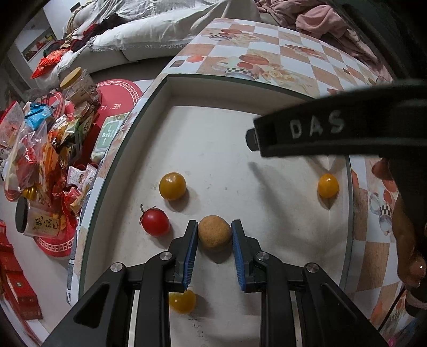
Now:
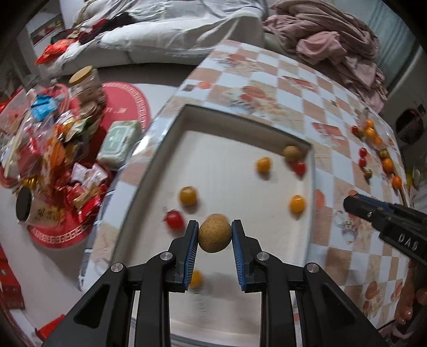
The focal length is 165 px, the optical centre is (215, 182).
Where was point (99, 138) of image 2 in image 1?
[93, 137]
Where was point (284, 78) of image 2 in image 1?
[287, 47]
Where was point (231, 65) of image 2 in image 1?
[225, 38]
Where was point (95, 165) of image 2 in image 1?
[88, 166]
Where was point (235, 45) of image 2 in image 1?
[228, 22]
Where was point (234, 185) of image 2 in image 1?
[240, 167]
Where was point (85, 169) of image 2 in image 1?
[79, 171]
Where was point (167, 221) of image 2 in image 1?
[147, 224]
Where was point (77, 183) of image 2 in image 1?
[73, 186]
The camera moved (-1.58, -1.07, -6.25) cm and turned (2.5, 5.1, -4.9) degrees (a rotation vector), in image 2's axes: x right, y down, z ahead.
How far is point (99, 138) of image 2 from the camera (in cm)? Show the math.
In image 1: (93, 137)
Lens distortion: too large to triangulate
Depth ≈ 40.4 cm
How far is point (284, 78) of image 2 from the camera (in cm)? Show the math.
In image 1: (287, 47)
Lens distortion: too large to triangulate
Depth ≈ 34.6 cm
